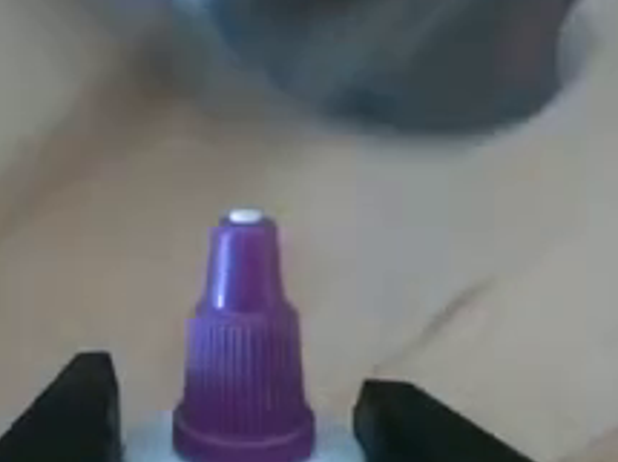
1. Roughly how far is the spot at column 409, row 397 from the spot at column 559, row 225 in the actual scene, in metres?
0.094 metres
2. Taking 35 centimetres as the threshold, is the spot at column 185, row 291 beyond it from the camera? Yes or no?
No
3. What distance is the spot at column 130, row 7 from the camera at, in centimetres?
16.7 centimetres
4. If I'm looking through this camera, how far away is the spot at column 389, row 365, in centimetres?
17.7 centimetres
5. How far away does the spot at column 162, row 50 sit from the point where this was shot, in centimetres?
16.8 centimetres
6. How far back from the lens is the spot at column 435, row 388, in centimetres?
17.9 centimetres
